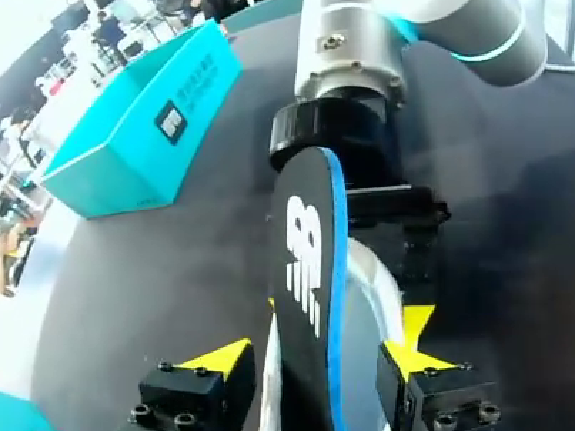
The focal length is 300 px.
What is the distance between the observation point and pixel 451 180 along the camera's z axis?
0.27 metres

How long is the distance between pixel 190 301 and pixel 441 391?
295 mm

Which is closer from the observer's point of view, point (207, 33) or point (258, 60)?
point (207, 33)

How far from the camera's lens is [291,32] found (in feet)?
2.10

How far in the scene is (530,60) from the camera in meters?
0.18

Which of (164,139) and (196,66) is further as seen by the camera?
(196,66)

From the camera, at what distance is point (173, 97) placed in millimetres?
420

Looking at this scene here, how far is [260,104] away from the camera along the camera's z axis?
478 millimetres

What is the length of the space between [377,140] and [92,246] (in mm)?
528

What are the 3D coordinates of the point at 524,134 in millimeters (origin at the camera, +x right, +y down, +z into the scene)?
(265, -96, 256)

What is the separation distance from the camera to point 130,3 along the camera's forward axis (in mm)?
3915

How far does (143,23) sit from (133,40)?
26.96 inches

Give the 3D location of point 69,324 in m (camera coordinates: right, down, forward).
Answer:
(-0.379, 0.178, 0.392)

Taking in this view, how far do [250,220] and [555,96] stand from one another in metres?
0.44

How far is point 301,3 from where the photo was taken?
0.88 meters

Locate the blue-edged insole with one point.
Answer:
(308, 293)

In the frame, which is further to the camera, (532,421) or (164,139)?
(164,139)

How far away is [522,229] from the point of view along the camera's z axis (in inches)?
8.26
